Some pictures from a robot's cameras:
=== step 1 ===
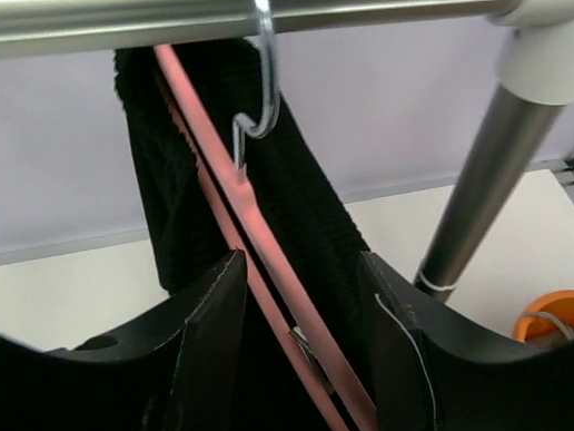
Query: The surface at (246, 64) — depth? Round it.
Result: I'd say 7 in.
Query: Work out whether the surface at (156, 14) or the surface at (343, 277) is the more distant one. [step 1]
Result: The surface at (343, 277) is the more distant one.
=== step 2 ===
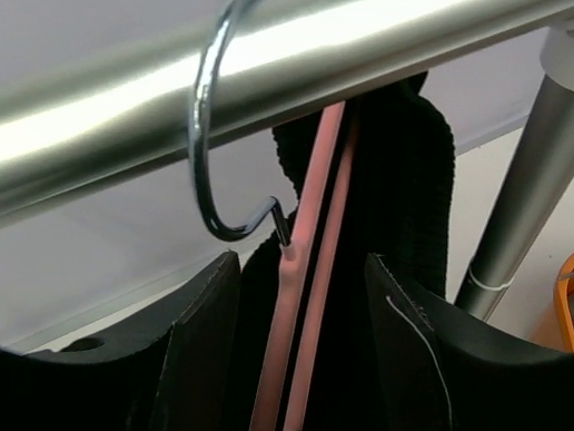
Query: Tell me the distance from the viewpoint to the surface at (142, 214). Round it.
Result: I'd say 21 in.
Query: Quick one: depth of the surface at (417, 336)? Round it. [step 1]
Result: 3 in or so.
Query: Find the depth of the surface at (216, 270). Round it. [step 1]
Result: About 5 in from the camera.
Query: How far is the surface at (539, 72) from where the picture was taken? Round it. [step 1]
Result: Depth: 4 in.
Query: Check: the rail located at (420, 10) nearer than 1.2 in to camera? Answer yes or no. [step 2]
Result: No.
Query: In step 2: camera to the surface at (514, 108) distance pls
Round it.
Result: About 28 in.
